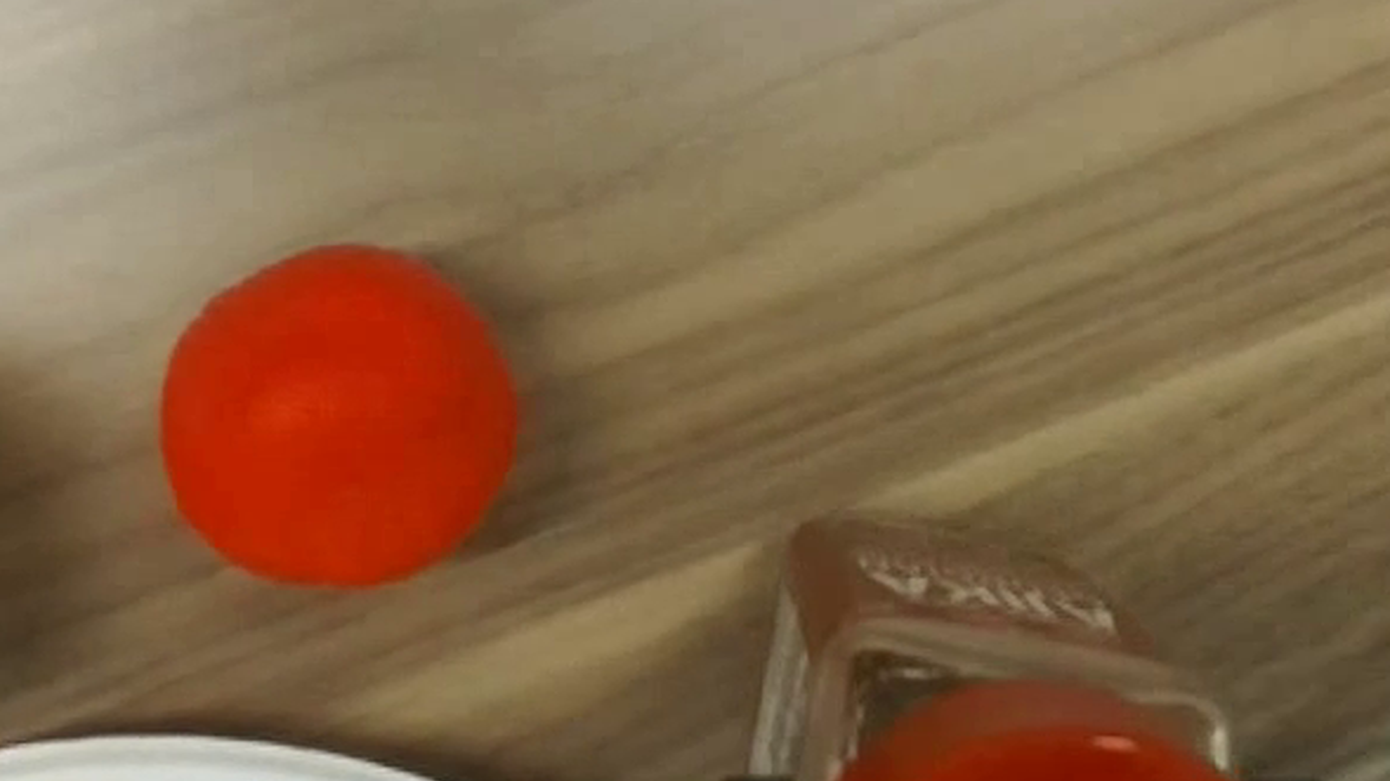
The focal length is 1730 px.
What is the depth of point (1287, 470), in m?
0.26
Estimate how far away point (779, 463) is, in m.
0.25
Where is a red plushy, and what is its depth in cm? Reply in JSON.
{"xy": [338, 411], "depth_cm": 19.9}
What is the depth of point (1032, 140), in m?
0.24
